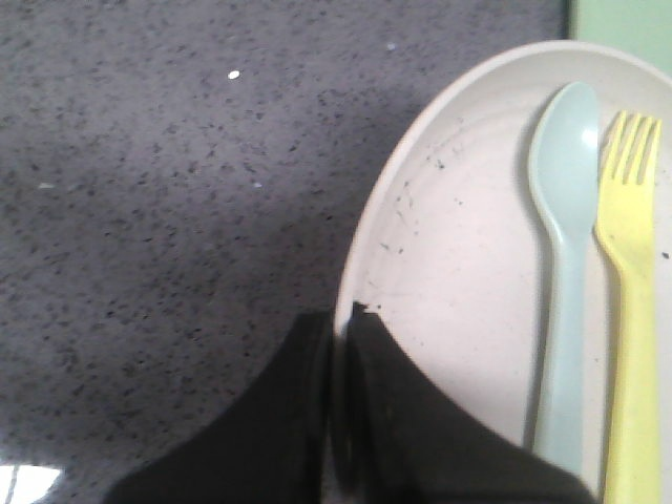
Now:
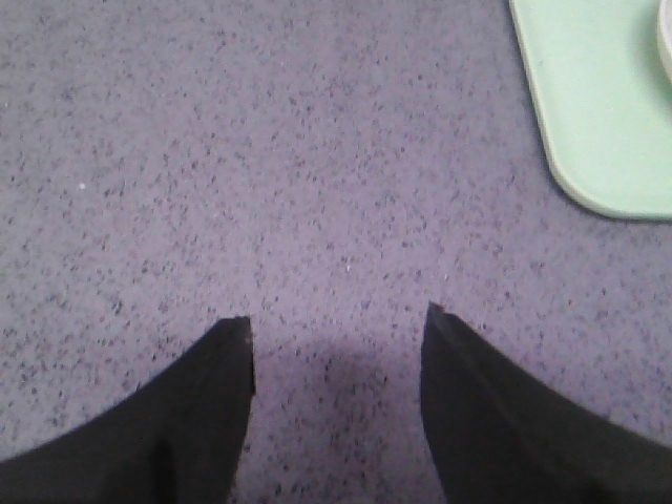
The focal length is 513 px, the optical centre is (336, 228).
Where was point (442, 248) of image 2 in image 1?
hidden
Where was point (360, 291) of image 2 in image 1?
hidden
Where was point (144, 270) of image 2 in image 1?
[113, 311]
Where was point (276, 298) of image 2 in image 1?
hidden
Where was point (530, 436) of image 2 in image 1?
on the gripper
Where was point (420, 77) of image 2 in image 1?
hidden
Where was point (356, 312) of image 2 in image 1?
hidden
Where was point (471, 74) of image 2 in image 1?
hidden
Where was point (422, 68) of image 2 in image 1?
hidden
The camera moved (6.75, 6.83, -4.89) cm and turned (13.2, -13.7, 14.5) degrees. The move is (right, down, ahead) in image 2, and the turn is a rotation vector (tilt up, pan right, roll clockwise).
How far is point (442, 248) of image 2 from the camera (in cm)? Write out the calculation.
In image 1: hidden, so can't triangulate
Depth by eye ≈ 25.3 cm
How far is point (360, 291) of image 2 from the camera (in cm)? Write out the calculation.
In image 1: hidden, so can't triangulate
Depth by eye ≈ 23.8 cm
